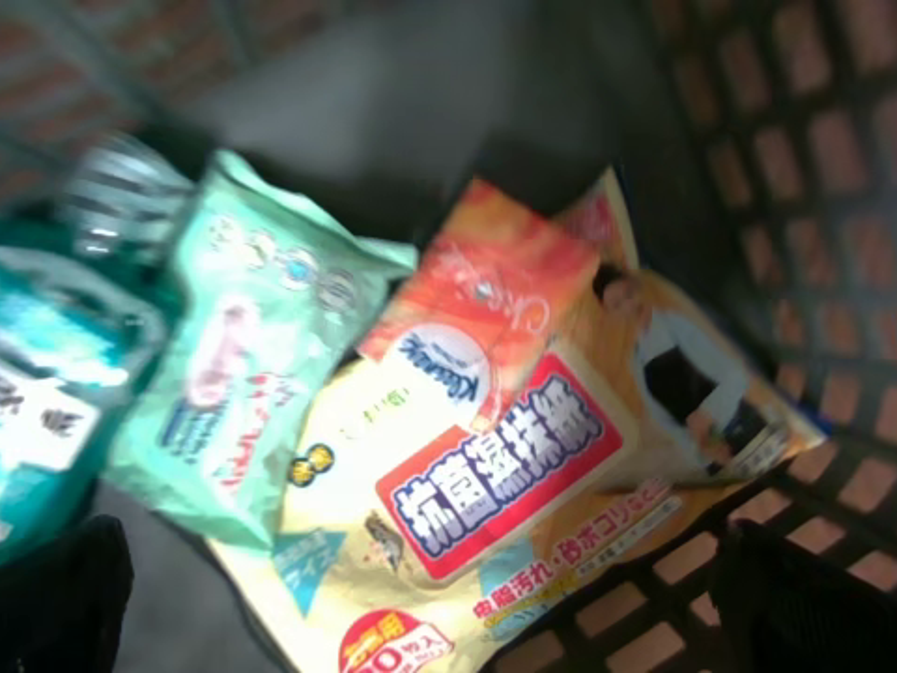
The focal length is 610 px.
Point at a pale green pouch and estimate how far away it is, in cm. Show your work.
Location: (283, 279)
Edges: (160, 511), (317, 207)
Apparent size = √((317 − 160)² + (511 − 207)²) = 342 px
Real size ≈ 12.2 cm
Distance from the camera = focal length × real size ÷ apparent size = 610 × 12.2 ÷ 342 = 21.8 cm
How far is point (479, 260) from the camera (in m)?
0.202
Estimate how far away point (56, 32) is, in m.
0.131
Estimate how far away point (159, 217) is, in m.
0.197
